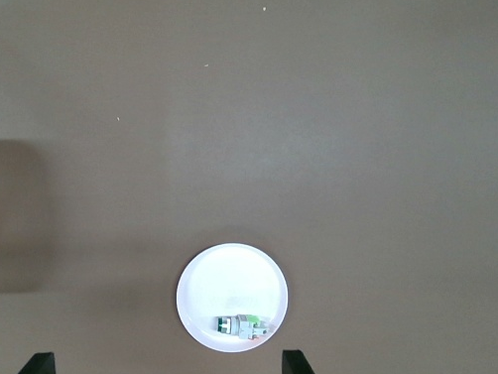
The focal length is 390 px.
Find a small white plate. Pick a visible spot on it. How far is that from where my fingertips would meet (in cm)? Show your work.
Where the fingertips would meet: pixel (169, 358), depth ~ 16.4 cm
Small white plate: pixel (233, 279), depth ~ 64.2 cm
Forward = object depth - fingertip depth = 64.2 - 16.4 = 47.8 cm
Right of the fingertips ~ 7.6 cm
Down from the fingertips ~ 4.1 cm
Straight-line distance = sqrt(forward**2 + right**2 + down**2) = sqrt(47.8**2 + 7.6**2 + 4.1**2) = 48.6 cm
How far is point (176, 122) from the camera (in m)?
0.625
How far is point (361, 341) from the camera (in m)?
0.655
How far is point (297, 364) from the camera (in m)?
0.132
